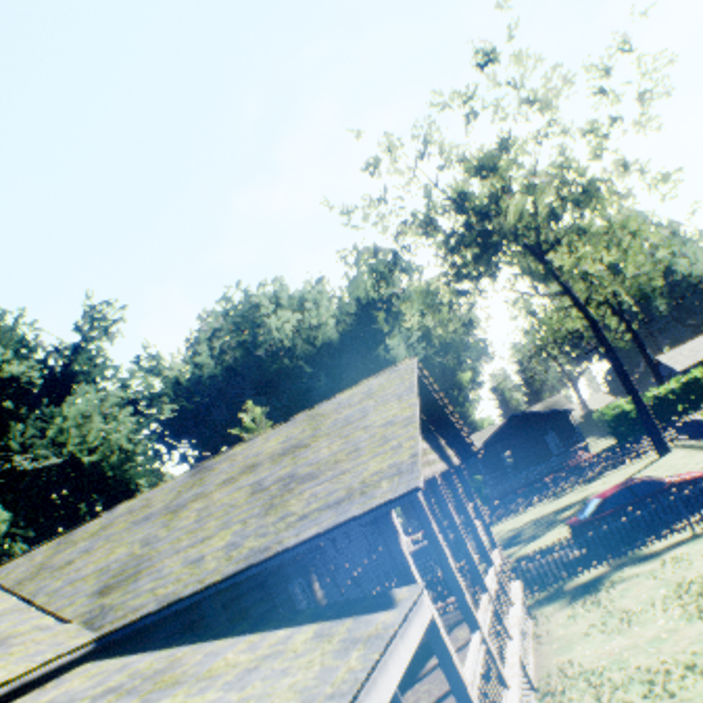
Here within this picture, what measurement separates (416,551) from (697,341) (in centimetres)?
5051

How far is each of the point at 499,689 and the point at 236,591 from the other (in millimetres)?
4907

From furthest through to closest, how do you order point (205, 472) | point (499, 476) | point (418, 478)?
point (499, 476) > point (205, 472) > point (418, 478)

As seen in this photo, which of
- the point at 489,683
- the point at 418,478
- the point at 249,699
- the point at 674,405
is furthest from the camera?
the point at 674,405

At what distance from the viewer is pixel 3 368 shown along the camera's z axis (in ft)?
143

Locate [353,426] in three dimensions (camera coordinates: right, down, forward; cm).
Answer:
(6, 126, 1060)

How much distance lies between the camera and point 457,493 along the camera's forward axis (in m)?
14.8

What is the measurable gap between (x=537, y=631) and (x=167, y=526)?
958 cm

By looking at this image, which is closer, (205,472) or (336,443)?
(336,443)

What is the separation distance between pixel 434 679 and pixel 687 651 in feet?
14.9

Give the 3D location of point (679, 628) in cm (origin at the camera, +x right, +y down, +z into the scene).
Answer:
(609, 516, 1136)

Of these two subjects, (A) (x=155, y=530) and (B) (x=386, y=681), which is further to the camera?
(A) (x=155, y=530)

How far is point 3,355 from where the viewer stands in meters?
44.2

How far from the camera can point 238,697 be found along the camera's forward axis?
4.63m

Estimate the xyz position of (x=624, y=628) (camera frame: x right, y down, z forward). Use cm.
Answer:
(561, 571, 1264)

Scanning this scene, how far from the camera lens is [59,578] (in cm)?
1117

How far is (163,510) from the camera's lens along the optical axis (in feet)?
39.0

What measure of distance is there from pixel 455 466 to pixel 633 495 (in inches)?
277

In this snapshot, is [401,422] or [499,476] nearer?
[401,422]

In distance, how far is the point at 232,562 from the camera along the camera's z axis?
7.79 metres

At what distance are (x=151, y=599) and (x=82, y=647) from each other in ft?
2.92

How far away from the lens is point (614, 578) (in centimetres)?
1626

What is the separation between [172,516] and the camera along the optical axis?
36.7ft
